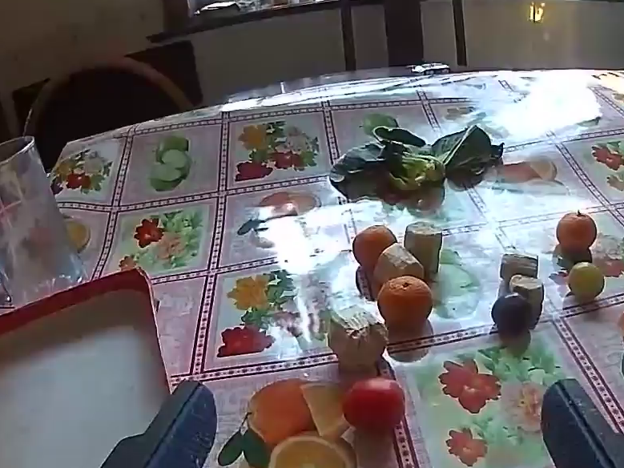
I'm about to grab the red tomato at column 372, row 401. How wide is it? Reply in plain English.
Something like 3.4 centimeters.
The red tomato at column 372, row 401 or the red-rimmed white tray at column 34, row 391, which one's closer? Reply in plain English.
The red tomato is nearer.
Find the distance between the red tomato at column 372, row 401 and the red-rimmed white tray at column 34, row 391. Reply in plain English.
Straight line: 25.9 centimeters.
